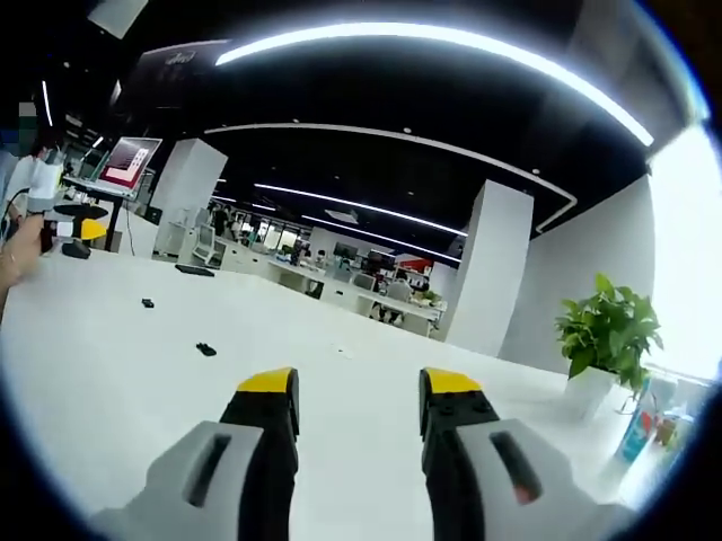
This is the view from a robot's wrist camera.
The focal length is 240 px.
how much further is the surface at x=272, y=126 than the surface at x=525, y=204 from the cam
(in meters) Around 0.46 m.
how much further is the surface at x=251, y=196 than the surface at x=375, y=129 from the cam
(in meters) Around 1.90 m.
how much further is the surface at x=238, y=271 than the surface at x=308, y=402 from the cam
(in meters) Around 2.46 m.
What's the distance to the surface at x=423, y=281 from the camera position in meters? Around 4.18 m.
